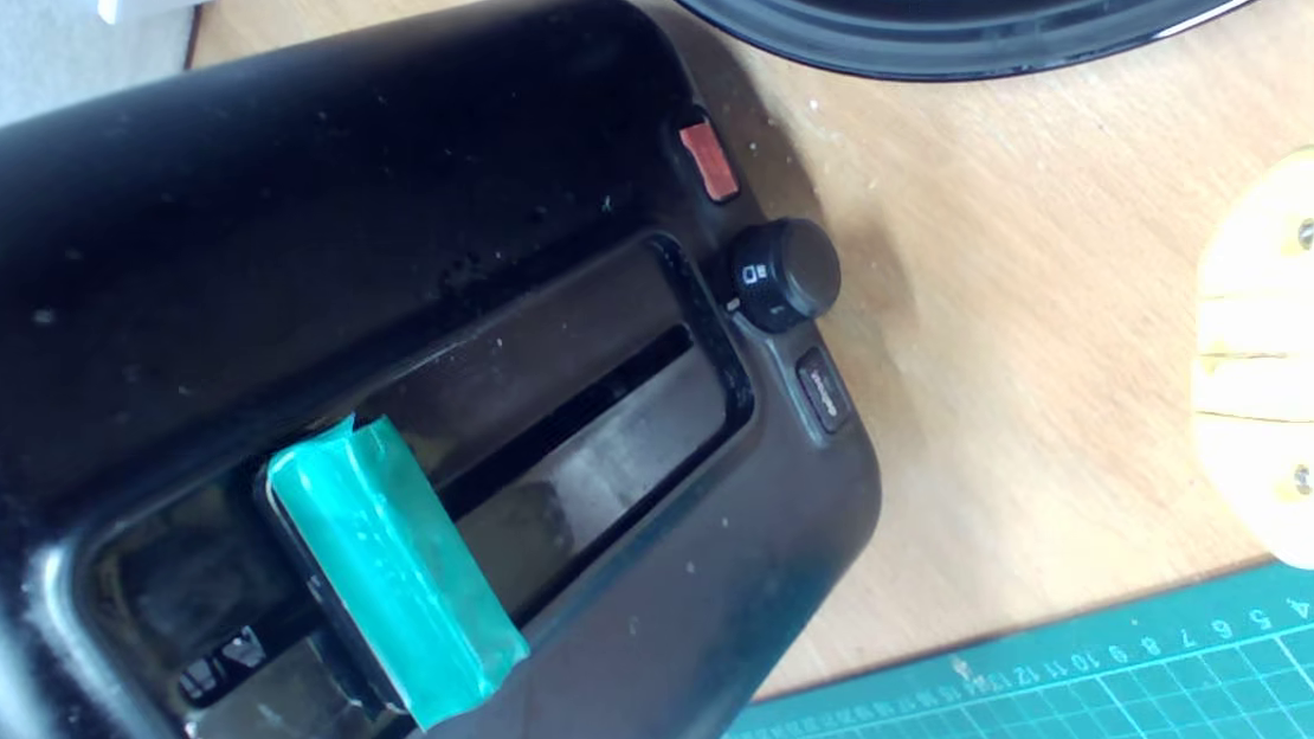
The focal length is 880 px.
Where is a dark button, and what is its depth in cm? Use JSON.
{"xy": [823, 389], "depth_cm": 32.3}
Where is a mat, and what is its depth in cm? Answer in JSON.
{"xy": [1099, 695], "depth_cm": 37.9}
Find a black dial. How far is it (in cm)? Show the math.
Position in the image: (786, 275)
Edges: (772, 220), (798, 325)
Span in pixels = √((798 - 772)² + (325 - 220)²) = 108 px
True span ≈ 3.6 cm
Distance = focal length · true span / span in pixels = 880 · 3.6 / 108 = 29.3 cm
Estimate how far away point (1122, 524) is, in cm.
33.8
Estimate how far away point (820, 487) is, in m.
0.32
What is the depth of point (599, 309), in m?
0.26
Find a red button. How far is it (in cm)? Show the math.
Position in the image: (707, 159)
Edges: (692, 125), (728, 198)
Span in pixels = √((728 - 692)² + (198 - 125)²) = 81 px
True span ≈ 2.8 cm
Distance = focal length · true span / span in pixels = 880 · 2.8 / 81 = 30.4 cm
